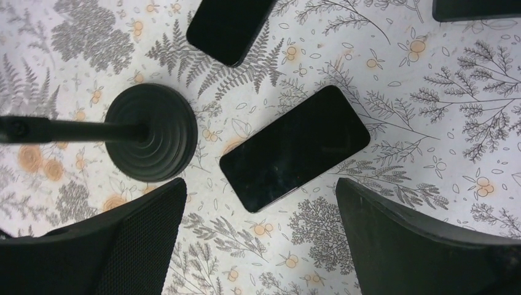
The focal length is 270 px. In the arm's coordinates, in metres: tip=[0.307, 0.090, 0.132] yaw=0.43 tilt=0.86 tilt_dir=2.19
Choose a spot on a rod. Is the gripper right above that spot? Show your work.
Rod: at (22, 129)
Going straight down, the gripper lands at: (289, 165)
Error right in the picture ≈ -0.151 m
Error up in the picture ≈ 0.032 m
Picture right, in the arm's axes = (cos(yaw), sin(yaw)) = (cos(0.43), sin(0.43)) = (0.909, 0.417)
Picture up, in the arm's axes = (-sin(yaw), cos(yaw)) = (-0.417, 0.909)
Move = error right × picture right + error up × picture up = -0.151 × (0.909, 0.417) + 0.032 × (-0.417, 0.909) = (-0.151, -0.034) m
New position = tip + move = (0.307, 0.090) + (-0.151, -0.034) = (0.156, 0.056) m
Length of the move = √((-0.151)² + (-0.034)²) = 0.155 m
Lined up (within 0.02 m)? 0.155 ≥ 0.02, so no
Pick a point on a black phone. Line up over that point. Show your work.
Black phone: at (225, 27)
Going straight down, the gripper lands at: (289, 165)
Error right in the picture ≈ -0.066 m
Error up in the picture ≈ 0.141 m
Picture right, in the arm's axes = (cos(yaw), sin(yaw)) = (cos(0.43), sin(0.43)) = (0.909, 0.417)
Picture up, in the arm's axes = (-sin(yaw), cos(yaw)) = (-0.417, 0.909)
Move = error right × picture right + error up × picture up = -0.066 × (0.909, 0.417) + 0.141 × (-0.417, 0.909) = (-0.119, 0.101) m
New position = tip + move = (0.307, 0.090) + (-0.119, 0.101) = (0.188, 0.191) m
Length of the move = √((-0.119)² + 0.101²) = 0.156 m
Lined up before the move (within 0.02 m)? 0.156 ≥ 0.02, so no
